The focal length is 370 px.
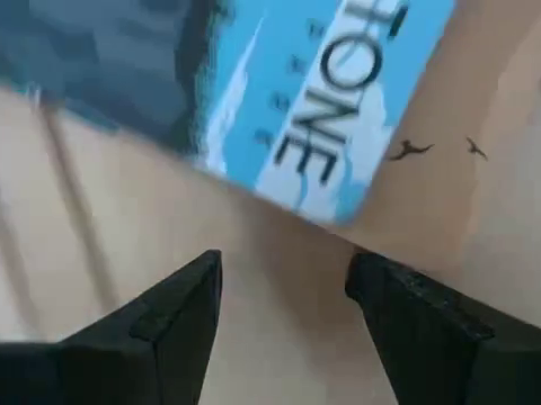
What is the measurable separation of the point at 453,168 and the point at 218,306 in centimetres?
7.0

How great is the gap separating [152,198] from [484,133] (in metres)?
0.09

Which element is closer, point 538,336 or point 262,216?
point 538,336

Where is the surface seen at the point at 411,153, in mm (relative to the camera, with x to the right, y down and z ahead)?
(37, -13, 96)

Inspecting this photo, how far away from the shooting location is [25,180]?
0.11 metres

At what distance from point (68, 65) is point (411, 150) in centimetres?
10.1

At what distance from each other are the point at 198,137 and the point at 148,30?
0.04 meters

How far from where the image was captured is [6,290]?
11.1cm

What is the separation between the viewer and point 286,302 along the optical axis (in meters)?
0.10

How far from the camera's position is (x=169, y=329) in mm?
60

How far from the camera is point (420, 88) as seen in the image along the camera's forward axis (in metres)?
0.10

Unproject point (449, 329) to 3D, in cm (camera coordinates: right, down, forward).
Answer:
(3.2, 2.3, 6.6)

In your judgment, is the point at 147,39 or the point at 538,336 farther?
the point at 147,39

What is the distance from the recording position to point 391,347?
88 mm

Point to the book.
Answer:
(275, 91)

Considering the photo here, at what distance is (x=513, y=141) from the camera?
0.09 metres

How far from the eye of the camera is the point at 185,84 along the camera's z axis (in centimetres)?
9.9
